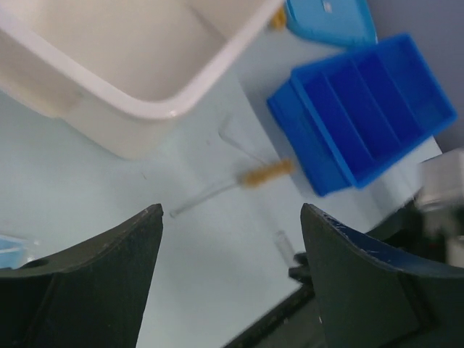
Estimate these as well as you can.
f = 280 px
> The white tub located at (117, 68) is the target. Which way does the blue divided tray located at (353, 110) have to move in the image to reach it, right or left?
left
> Is the blue divided tray located at (353, 110) slimmer than 40 cm? Reply YES or NO.
YES
